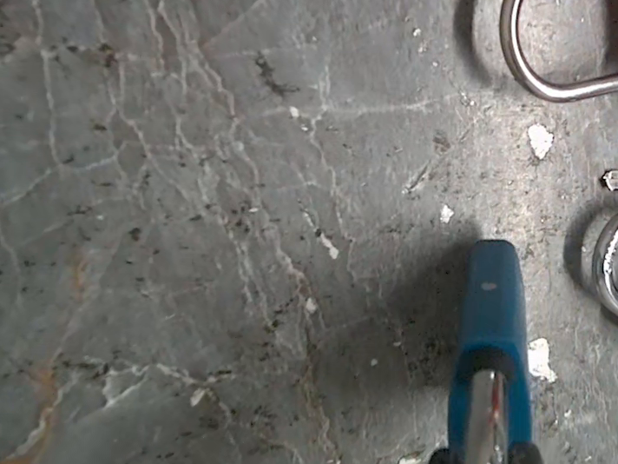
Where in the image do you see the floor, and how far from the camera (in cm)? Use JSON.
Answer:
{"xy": [12, 114], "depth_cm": 11.0}

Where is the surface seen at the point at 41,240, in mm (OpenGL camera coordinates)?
(-42, 0, -116)

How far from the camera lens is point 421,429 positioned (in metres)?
0.138

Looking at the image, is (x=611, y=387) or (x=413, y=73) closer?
(x=413, y=73)

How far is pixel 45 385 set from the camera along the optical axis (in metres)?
0.122

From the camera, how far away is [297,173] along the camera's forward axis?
0.119 m

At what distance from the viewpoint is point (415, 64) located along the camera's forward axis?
0.117m

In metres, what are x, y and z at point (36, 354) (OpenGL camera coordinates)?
(-0.043, -0.018, -0.121)

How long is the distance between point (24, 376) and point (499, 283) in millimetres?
83

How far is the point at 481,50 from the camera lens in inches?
4.64

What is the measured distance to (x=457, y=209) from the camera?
0.126 meters

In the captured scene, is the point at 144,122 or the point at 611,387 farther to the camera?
the point at 611,387

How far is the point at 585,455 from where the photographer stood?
0.149 metres

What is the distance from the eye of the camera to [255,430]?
13.1 centimetres

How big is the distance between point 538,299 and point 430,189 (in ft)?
0.129

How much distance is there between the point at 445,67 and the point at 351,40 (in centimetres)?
2.0
